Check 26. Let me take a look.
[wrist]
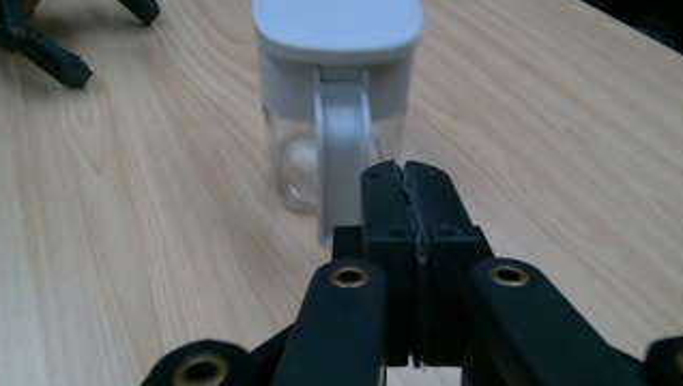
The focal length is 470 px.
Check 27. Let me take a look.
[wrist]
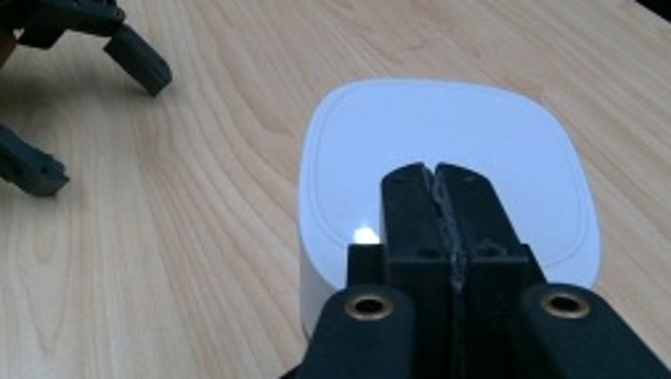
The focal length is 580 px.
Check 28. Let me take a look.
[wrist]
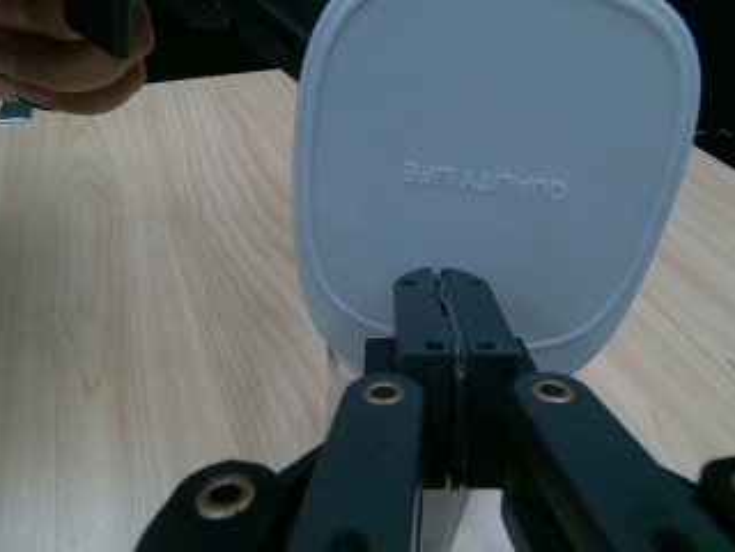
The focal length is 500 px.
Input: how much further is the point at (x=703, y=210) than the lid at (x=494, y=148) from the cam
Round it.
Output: 26 centimetres
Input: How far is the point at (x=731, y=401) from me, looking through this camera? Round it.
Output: 23 centimetres
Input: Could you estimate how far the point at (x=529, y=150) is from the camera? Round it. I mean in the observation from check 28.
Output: 9 centimetres
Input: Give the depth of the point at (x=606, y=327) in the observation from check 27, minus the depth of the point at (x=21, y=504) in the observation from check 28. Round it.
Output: -13 centimetres
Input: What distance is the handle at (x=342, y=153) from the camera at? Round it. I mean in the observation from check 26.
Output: 19 centimetres
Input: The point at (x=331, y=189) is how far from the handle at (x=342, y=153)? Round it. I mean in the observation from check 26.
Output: 2 centimetres
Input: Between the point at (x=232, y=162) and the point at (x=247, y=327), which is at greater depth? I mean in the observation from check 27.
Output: the point at (x=232, y=162)
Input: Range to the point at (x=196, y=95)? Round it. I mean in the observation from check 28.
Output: 44 centimetres
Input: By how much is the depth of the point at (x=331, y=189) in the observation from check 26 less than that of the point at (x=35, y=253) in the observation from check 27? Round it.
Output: 8 centimetres
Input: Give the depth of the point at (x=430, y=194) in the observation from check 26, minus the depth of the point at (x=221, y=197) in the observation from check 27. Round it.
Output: -21 centimetres
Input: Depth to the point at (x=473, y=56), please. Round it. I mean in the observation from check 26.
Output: 39 centimetres
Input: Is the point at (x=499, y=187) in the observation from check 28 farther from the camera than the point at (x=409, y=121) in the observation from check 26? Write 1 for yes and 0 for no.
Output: 0
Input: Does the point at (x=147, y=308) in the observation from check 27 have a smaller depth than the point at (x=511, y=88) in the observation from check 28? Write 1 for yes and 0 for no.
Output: 0
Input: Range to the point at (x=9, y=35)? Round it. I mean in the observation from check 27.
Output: 31 centimetres
